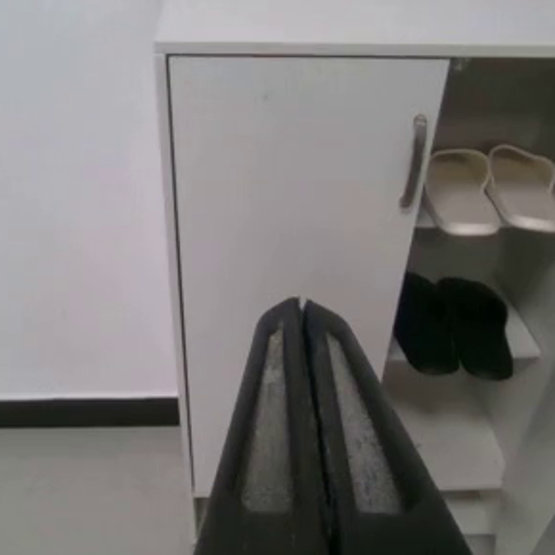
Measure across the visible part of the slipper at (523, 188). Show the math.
Real size ~ 7.3 cm
Edges: (488, 188), (552, 188)
Size in pixels = 552 - 488 = 64 px
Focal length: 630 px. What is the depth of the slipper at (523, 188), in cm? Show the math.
Depth = focal length * real size / size in pixels = 630 * 7.3 / 64 = 71.9 cm
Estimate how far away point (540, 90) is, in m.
0.80
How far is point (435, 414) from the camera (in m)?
1.01
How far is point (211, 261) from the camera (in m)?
0.61
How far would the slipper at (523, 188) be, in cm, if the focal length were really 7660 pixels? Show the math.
Depth = focal length * real size / size in pixels = 7660 * 7.3 / 64 = 873.7 cm
